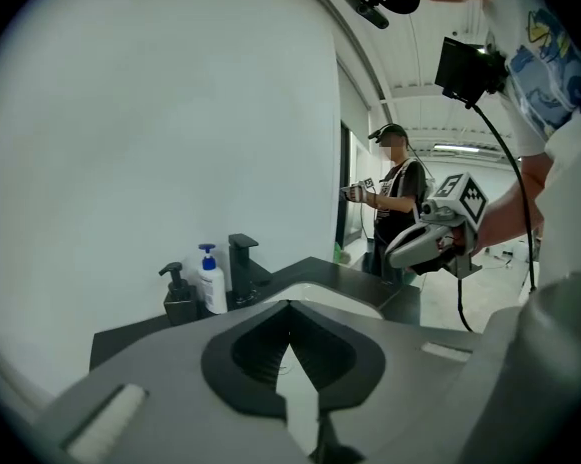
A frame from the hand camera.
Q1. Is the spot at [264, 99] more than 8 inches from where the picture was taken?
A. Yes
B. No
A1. A

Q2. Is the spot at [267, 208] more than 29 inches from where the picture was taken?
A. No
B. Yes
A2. A

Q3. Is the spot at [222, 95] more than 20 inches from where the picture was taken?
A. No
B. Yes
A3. A

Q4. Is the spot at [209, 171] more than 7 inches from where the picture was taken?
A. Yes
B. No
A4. A

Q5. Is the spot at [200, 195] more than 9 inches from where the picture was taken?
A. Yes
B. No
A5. A

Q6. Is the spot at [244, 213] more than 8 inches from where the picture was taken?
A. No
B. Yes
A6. B

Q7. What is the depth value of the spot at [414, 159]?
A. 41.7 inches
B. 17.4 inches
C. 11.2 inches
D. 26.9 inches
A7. D

